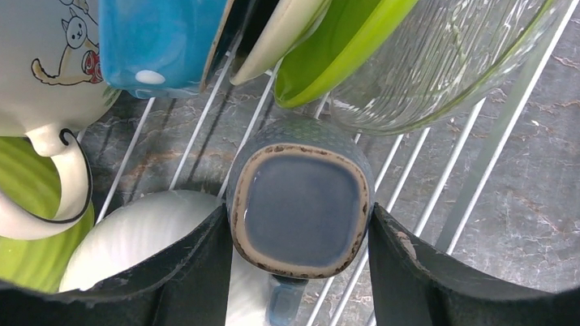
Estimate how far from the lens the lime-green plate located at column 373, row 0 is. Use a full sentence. From the lens, the lime-green plate located at column 373, row 0 is about 10.3 centimeters away.
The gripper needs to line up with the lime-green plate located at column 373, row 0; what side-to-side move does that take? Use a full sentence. The sideways correction needed to align the end effector with the lime-green plate located at column 373, row 0 is 2.2 centimeters to the right.
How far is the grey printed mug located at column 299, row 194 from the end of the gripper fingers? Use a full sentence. The distance separating the grey printed mug located at column 299, row 194 from the fingertips is 3.6 centimeters.
